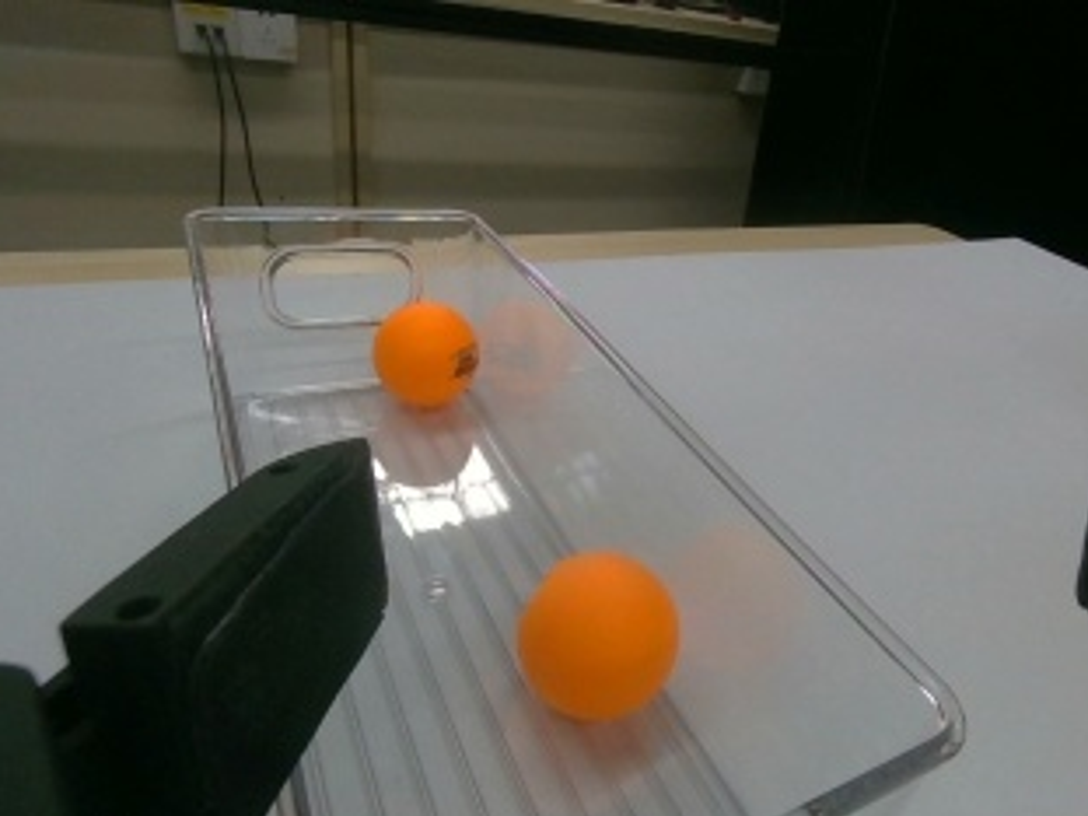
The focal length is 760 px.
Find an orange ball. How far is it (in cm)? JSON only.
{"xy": [599, 621], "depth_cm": 17.8}
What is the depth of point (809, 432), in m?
0.343
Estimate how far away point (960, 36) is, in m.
1.212
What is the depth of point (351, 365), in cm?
32.0
